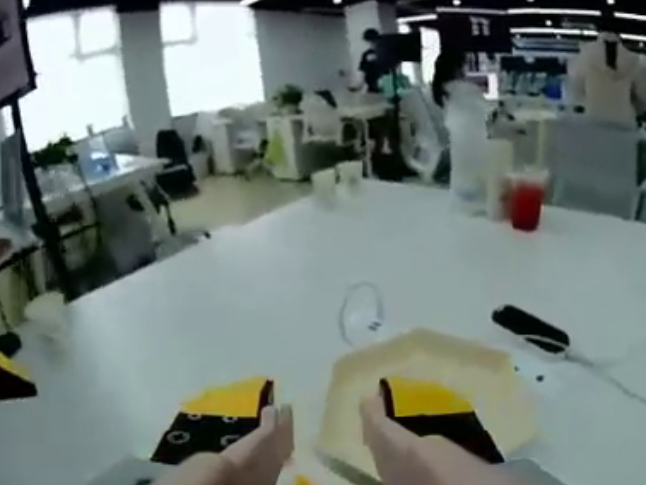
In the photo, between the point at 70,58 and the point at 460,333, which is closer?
the point at 460,333

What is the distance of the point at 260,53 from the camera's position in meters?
5.268

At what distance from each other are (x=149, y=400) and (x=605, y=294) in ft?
2.185

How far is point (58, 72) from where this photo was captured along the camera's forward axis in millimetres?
3252

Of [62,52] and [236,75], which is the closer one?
[62,52]

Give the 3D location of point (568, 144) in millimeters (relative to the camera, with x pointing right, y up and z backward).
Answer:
(1112, 422, -1322)

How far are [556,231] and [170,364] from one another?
759mm

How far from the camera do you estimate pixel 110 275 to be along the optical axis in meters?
2.452

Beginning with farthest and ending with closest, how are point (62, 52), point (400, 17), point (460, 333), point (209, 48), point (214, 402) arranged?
point (400, 17) → point (209, 48) → point (62, 52) → point (460, 333) → point (214, 402)

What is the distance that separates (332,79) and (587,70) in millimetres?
5448

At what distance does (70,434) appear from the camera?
12.25 inches

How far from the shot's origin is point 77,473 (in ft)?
0.860

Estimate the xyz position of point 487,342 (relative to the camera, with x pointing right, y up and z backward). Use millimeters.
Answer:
(209, -131, -418)

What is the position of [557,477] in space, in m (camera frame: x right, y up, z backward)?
(0.210, -0.221, -0.226)

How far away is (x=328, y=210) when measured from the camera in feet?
3.012

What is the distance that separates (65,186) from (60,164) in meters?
0.520

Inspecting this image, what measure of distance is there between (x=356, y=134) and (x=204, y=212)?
178.9cm

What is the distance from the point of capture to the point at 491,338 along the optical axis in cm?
42.1

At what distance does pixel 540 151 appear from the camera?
640mm

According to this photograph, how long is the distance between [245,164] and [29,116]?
9.878 ft

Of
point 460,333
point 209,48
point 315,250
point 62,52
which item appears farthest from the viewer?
point 209,48

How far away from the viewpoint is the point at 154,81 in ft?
14.039

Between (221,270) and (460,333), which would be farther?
(221,270)
